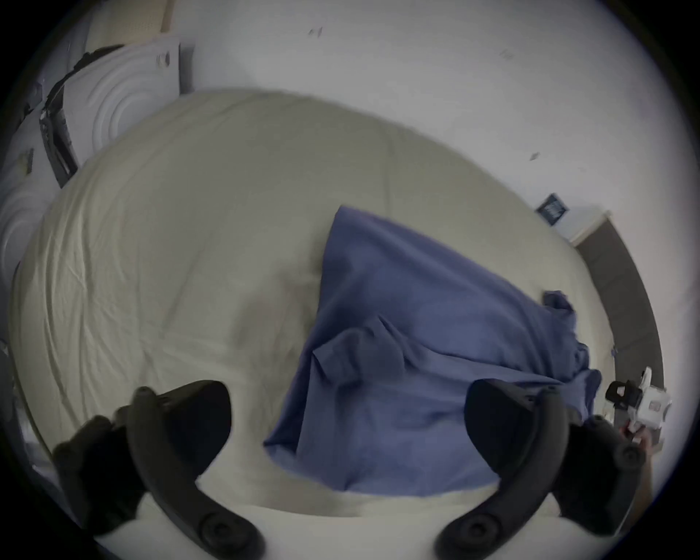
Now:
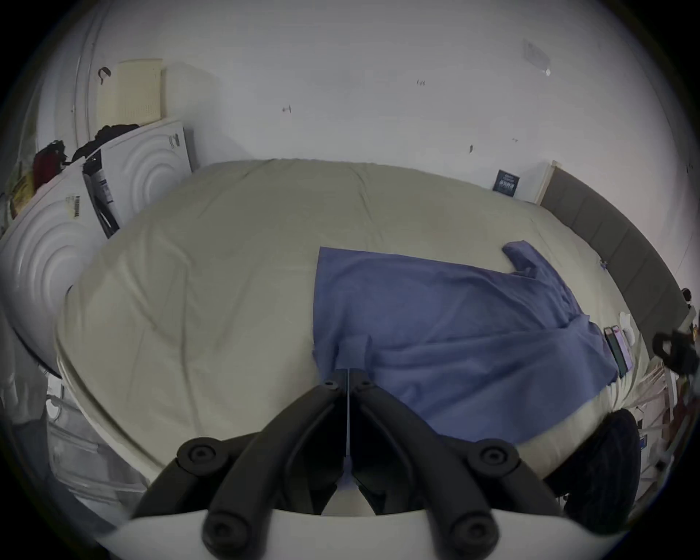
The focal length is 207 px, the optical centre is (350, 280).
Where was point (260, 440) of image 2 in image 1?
on the gripper
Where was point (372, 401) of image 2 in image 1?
on the gripper
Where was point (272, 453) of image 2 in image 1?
on the gripper
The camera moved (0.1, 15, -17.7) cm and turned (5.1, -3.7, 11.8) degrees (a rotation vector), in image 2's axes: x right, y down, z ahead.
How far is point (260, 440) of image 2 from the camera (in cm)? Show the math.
Same point in image 1: it moves with the camera, so can't triangulate
Estimated depth: about 5.1 cm
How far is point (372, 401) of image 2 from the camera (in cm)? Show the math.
Same point in image 1: it moves with the camera, so can't triangulate
Estimated depth: about 7.9 cm
